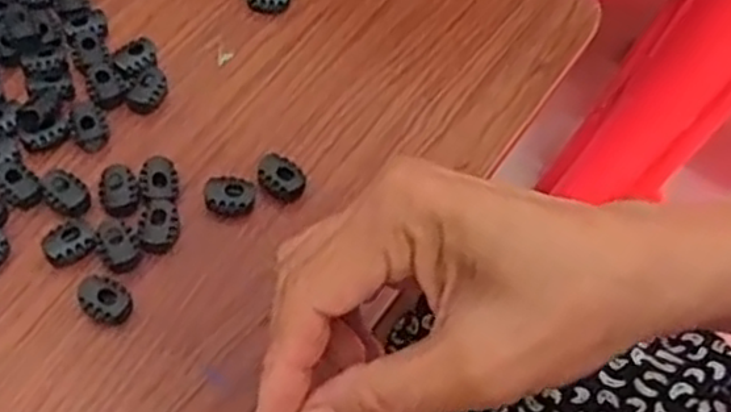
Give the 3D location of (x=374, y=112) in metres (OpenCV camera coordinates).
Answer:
(0.003, -0.044, 0.408)

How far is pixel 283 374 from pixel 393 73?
8.24 inches

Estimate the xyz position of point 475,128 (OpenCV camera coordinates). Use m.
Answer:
(0.049, -0.036, 0.407)

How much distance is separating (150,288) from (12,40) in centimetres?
14.4

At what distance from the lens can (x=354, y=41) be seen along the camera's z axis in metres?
0.428

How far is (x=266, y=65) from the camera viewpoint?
41.5cm

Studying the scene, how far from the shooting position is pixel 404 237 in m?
0.242

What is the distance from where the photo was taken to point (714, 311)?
0.913 ft

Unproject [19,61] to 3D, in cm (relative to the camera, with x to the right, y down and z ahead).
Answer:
(-16.7, -7.0, 39.2)

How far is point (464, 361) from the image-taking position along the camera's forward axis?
245 millimetres

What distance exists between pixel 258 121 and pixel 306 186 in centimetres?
4.1

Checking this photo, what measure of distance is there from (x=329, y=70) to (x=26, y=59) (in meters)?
0.146

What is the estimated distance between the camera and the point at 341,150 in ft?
1.296

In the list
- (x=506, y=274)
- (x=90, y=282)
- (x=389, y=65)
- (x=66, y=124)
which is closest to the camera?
(x=506, y=274)

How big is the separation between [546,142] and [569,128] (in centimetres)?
3.4

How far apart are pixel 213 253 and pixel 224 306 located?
2.4 cm

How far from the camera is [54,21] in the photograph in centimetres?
40.3

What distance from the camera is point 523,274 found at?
9.63 inches

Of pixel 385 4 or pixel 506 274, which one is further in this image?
pixel 385 4

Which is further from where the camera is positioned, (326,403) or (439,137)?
(439,137)

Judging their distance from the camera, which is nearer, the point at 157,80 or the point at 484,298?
the point at 484,298

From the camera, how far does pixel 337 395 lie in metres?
0.253

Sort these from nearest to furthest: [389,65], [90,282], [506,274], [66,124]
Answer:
1. [506,274]
2. [90,282]
3. [66,124]
4. [389,65]
